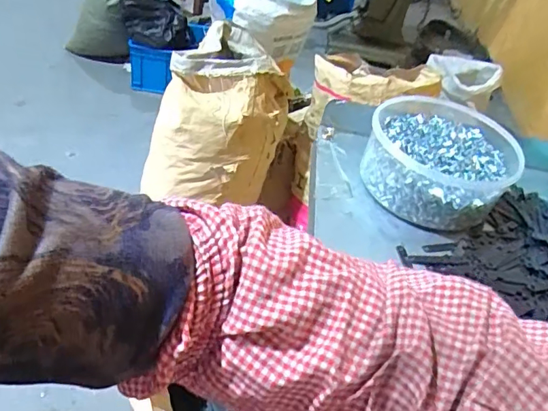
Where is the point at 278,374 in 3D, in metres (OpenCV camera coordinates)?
(0.002, 0.084, 0.248)

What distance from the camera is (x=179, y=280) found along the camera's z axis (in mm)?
235

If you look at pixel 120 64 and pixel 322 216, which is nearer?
pixel 322 216

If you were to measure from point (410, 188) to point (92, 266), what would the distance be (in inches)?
13.81

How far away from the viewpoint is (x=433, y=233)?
506 mm

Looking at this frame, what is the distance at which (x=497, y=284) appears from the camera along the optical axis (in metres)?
0.448

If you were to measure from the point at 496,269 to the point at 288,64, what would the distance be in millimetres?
1313

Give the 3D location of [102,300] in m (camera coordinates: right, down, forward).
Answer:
(-0.073, 0.041, 0.208)

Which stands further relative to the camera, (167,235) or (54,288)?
(167,235)

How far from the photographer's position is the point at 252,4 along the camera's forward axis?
1455mm

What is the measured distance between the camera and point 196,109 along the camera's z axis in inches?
46.56

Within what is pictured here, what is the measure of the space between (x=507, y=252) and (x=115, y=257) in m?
0.407

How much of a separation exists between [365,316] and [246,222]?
79 millimetres

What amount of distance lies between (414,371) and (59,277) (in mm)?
172

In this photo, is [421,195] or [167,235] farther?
[421,195]

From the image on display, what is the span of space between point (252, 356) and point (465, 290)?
0.411ft

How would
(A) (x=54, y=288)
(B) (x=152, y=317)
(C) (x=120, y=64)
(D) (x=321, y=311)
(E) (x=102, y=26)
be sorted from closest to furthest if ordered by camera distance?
(A) (x=54, y=288)
(B) (x=152, y=317)
(D) (x=321, y=311)
(E) (x=102, y=26)
(C) (x=120, y=64)

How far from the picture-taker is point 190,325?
241 millimetres

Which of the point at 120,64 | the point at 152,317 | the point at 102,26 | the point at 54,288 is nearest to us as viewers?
the point at 54,288

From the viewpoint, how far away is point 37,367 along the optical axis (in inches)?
8.41

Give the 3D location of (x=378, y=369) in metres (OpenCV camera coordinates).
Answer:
(0.052, 0.082, 0.250)

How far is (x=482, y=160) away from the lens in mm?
527

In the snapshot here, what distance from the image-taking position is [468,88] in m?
2.123
